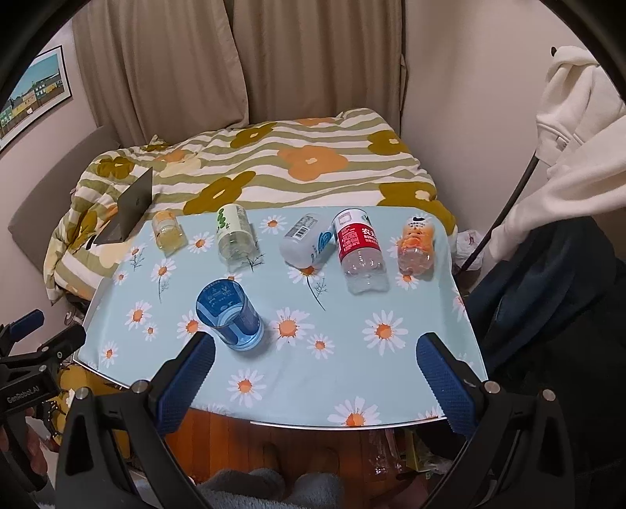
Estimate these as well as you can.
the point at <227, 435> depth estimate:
31.7 inches
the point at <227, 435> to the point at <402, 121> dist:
77.3 inches
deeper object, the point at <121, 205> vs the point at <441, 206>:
The point at <121, 205>
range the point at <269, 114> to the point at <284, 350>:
61.4 inches
